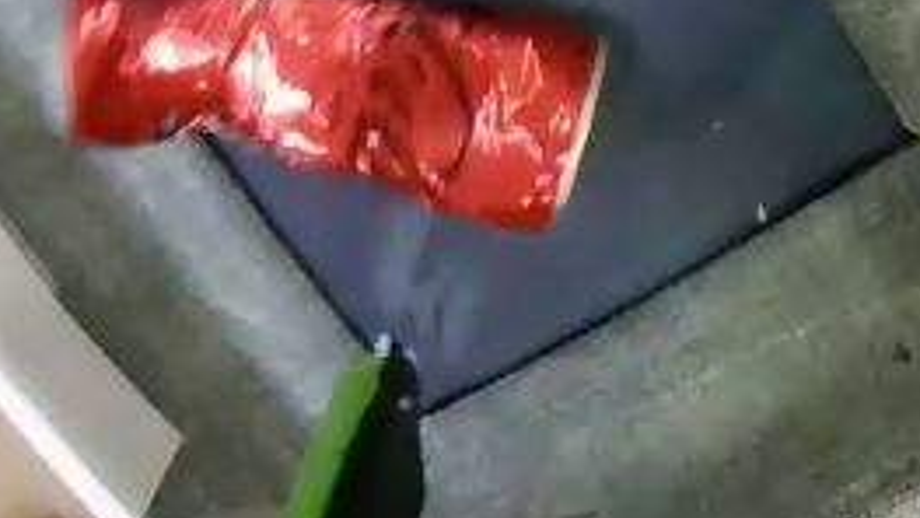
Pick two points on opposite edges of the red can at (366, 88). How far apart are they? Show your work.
Physical size ≈ 12.2 cm
Edge pixels: (68, 29), (590, 133)
Size in pixels = √((590 − 68)² + (133 − 29)²) = 532 px
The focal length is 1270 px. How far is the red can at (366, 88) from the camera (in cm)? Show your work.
Distance from the camera = focal length × physical size ÷ size in pixels = 1270 × 12.2 ÷ 532 = 29.1 cm
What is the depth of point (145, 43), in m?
0.276
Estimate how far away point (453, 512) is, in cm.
34.2
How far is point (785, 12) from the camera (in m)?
0.320
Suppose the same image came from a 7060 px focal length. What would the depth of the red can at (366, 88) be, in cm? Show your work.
Distance from the camera = focal length × physical size ÷ size in pixels = 7060 × 12.2 ÷ 532 = 161.9 cm
